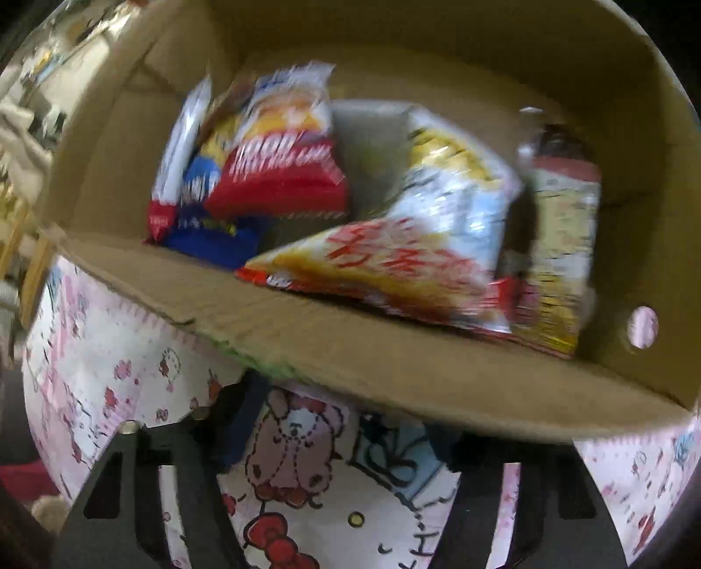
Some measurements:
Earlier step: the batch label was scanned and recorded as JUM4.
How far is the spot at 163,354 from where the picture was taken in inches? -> 5.6
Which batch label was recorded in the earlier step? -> Batch label JUM4
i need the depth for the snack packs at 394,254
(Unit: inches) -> 3.3
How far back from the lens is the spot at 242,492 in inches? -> 4.3
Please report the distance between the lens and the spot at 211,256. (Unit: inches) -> 4.7
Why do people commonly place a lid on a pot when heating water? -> A lid retains heat, so the water boils sooner.
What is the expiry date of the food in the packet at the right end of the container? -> The expiry date of that food cannot be determined from the photo.
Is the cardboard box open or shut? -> The cardboard box is open.
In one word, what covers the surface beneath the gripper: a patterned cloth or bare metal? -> Cloth
